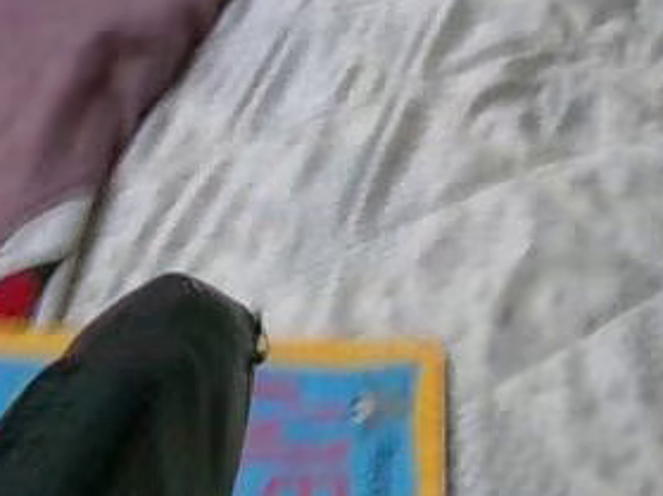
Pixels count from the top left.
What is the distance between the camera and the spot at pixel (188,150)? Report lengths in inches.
~18.7 inches
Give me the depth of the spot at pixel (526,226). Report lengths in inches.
~16.4 inches
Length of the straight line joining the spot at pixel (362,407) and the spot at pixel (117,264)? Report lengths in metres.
~0.133 metres
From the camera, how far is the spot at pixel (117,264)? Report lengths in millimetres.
~418 millimetres
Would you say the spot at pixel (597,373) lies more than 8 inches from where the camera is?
Yes
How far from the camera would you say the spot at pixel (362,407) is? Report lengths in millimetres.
~339 millimetres
